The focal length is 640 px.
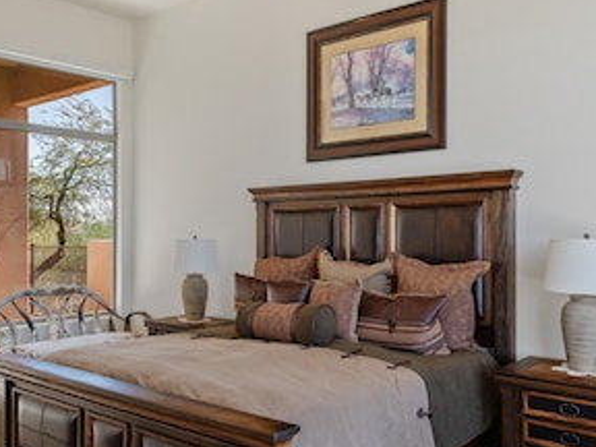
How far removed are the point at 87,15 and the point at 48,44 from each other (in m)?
0.51

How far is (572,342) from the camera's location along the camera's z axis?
322 centimetres

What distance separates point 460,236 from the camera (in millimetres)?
3909

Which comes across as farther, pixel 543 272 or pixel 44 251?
pixel 44 251

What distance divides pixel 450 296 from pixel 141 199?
3.39m

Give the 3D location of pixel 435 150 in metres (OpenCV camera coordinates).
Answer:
(0.86, -0.45, 4.17)

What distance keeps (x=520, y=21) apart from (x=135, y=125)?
3.60 meters

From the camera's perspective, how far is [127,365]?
2826 millimetres

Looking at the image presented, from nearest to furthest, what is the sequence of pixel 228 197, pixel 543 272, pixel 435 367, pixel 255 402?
pixel 255 402
pixel 435 367
pixel 543 272
pixel 228 197

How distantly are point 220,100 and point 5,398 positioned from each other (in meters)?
3.05

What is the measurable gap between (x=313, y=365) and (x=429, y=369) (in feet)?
1.92

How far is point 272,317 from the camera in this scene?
3.69 meters

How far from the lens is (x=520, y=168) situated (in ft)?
12.6

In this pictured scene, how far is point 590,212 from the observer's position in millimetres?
3583

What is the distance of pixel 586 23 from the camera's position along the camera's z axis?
3.66 m

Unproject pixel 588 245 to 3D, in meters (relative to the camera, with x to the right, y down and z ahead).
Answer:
(1.39, 0.11, 3.15)

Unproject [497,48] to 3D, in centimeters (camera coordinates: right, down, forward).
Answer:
(117, -101, 396)

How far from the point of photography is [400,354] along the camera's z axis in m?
3.33

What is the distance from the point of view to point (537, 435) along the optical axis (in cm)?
313

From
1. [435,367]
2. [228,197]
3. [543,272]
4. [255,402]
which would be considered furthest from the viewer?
[228,197]

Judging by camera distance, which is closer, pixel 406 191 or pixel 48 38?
pixel 406 191

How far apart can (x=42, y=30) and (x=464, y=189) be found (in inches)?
148

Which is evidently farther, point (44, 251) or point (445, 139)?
point (44, 251)
